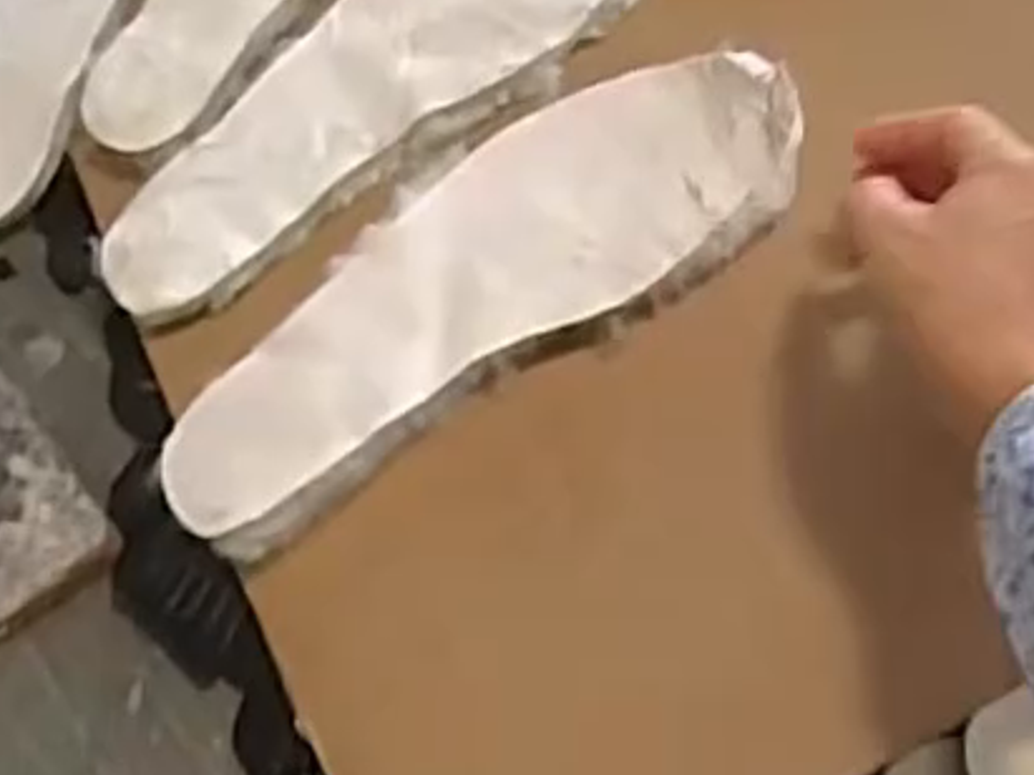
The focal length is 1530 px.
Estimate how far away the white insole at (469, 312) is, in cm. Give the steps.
Opposite edges: (162, 490), (796, 85)
True size ≈ 29.2 cm
Size in pixels = √((796 - 162)² + (490 - 85)²) = 752 px
Distance = focal length · true size / size in pixels = 1530 · 29.2 / 752 = 59.4 cm
